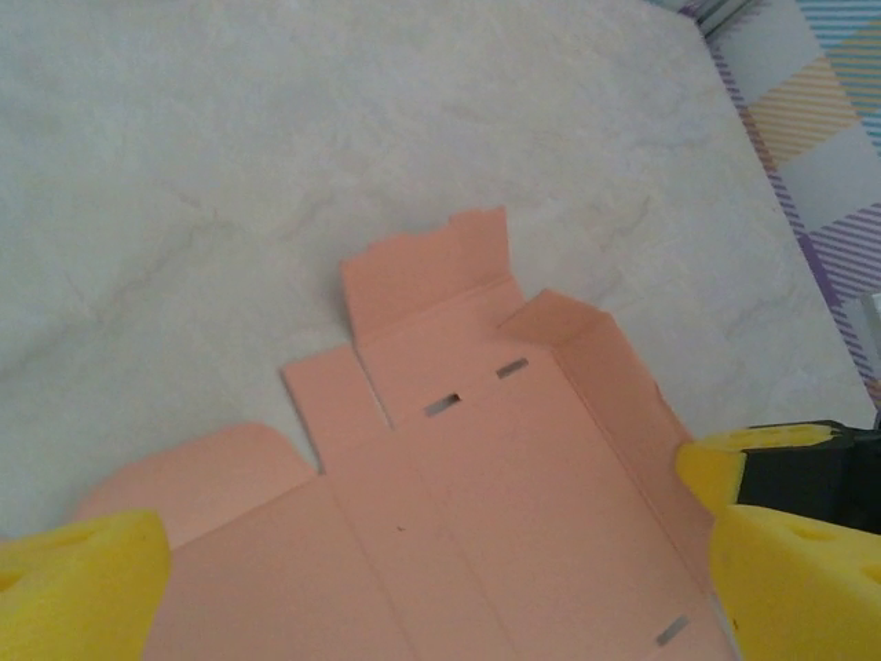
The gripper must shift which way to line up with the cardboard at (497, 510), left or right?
right
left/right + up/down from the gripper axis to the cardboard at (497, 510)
right 3.0 cm, down 11.1 cm
